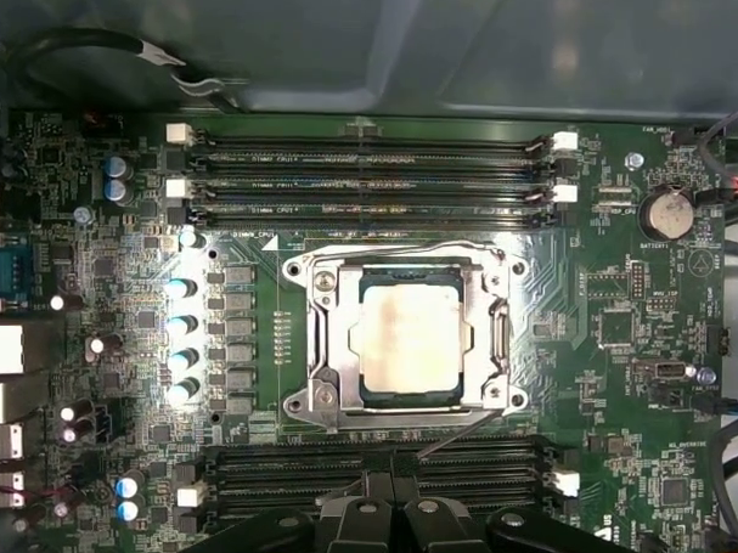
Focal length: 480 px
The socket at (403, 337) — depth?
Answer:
19.5 centimetres
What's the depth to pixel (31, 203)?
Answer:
18.3 centimetres
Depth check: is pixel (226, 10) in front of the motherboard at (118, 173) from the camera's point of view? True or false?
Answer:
true
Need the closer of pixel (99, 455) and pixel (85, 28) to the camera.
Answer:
pixel (85, 28)
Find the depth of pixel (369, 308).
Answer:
19.4 centimetres
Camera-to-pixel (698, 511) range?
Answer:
21.8 centimetres
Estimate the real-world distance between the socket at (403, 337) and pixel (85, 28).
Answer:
14.6 centimetres
